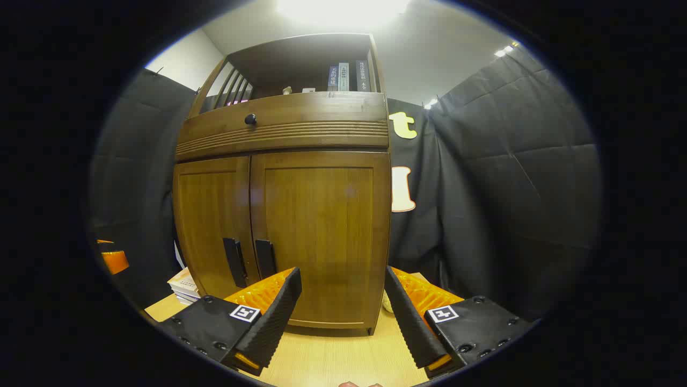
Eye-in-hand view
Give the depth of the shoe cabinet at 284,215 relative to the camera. about 30.9 centimeters
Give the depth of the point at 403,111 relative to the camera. about 106.8 centimeters
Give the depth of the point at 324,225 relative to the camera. about 31.1 centimeters
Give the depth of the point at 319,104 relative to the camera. about 29.9 centimeters
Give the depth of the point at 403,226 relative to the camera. about 99.7 centimeters
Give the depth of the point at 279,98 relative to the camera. about 29.6 centimeters
